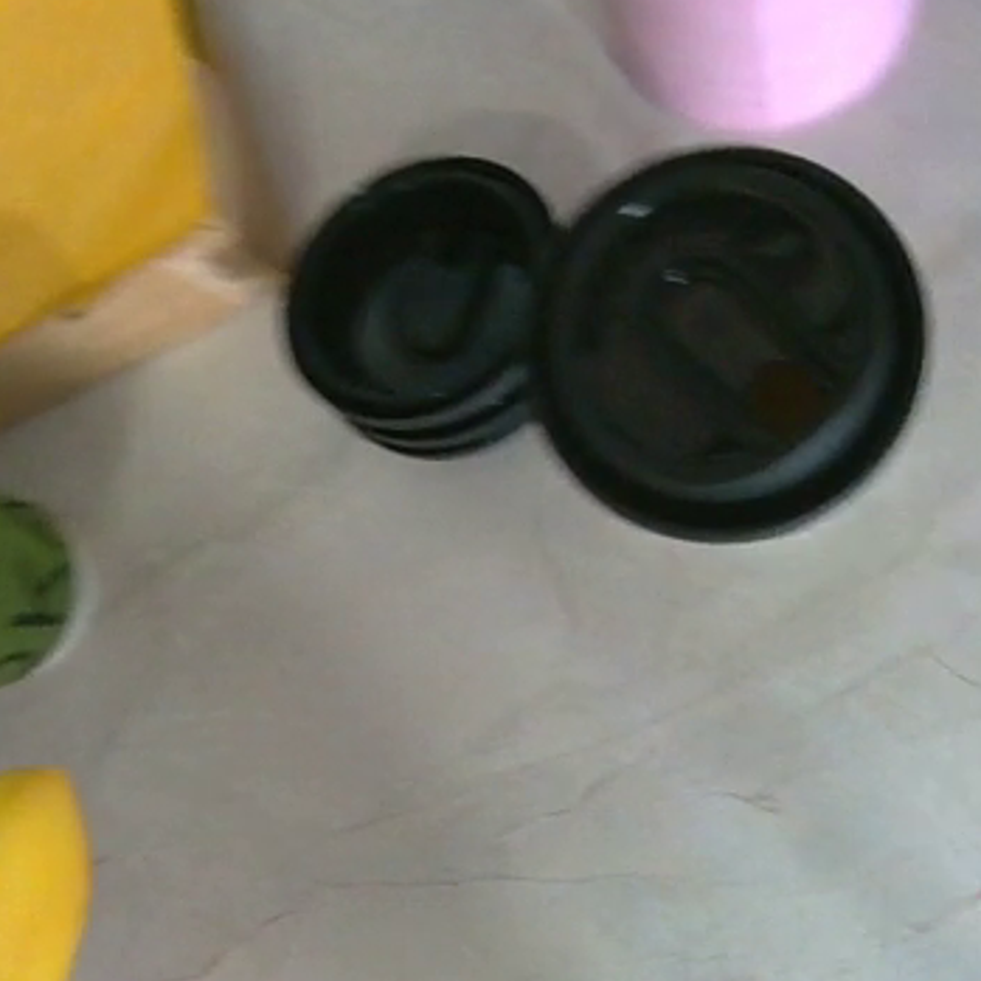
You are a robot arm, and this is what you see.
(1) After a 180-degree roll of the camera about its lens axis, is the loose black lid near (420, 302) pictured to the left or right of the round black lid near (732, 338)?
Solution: right
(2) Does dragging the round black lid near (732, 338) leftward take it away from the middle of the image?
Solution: no
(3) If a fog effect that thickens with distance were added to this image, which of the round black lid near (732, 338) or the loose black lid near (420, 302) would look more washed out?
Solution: the loose black lid
